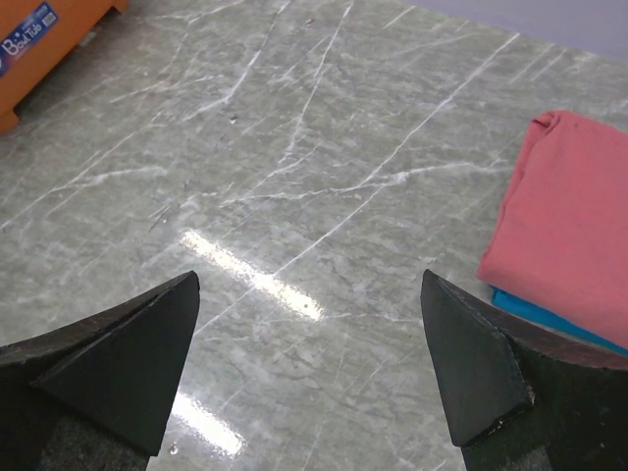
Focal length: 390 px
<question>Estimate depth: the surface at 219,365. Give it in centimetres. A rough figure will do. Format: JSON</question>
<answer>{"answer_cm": 38}</answer>
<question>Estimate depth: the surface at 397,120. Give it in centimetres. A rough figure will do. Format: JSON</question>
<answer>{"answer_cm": 48}</answer>
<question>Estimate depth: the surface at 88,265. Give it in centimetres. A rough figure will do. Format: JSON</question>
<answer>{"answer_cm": 45}</answer>
